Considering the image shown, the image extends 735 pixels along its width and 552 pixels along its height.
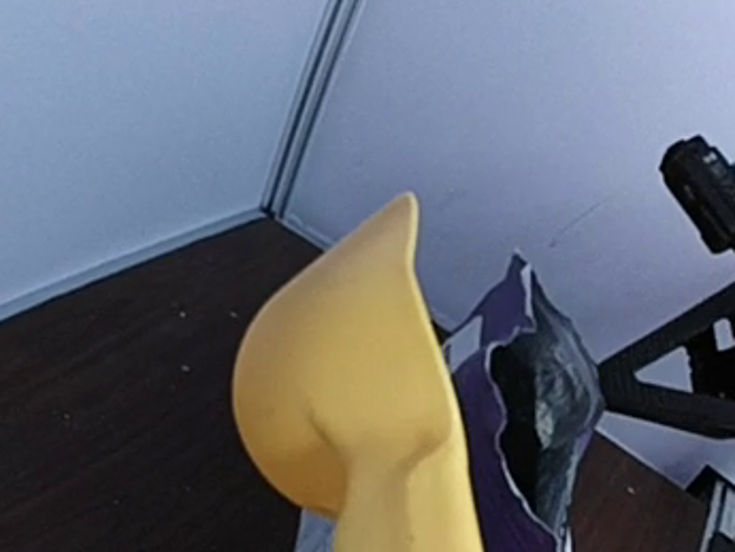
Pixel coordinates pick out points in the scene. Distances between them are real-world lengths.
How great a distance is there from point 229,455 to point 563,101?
1.789 feet

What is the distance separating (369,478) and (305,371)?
0.030 m

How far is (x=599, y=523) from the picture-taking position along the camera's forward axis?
0.689m

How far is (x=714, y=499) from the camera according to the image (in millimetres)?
789

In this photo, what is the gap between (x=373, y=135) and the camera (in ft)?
3.132

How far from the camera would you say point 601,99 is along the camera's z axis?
30.98 inches

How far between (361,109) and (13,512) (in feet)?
2.200

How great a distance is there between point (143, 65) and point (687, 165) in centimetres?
56.3

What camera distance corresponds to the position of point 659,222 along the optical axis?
0.789 meters

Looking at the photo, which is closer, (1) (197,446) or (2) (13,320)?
(1) (197,446)

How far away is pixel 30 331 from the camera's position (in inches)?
25.60

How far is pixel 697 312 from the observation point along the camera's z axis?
26.4 centimetres

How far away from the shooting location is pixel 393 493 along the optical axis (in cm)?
10.4

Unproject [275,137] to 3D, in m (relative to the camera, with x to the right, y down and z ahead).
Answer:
(-0.126, -0.192, 0.976)

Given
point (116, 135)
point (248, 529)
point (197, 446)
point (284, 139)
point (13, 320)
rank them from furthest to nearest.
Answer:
point (284, 139) > point (116, 135) > point (13, 320) > point (197, 446) > point (248, 529)

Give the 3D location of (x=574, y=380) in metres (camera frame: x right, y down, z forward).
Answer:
(0.100, 0.049, 0.333)

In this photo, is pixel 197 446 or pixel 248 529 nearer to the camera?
pixel 248 529

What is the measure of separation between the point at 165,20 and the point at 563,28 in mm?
441

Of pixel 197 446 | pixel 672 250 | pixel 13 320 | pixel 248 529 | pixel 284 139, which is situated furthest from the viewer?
pixel 284 139

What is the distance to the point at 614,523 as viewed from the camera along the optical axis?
0.696 meters

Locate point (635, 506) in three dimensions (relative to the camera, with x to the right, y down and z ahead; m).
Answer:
(0.300, 0.252, 0.730)

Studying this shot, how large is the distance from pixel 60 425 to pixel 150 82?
363mm

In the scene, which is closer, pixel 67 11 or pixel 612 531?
pixel 67 11
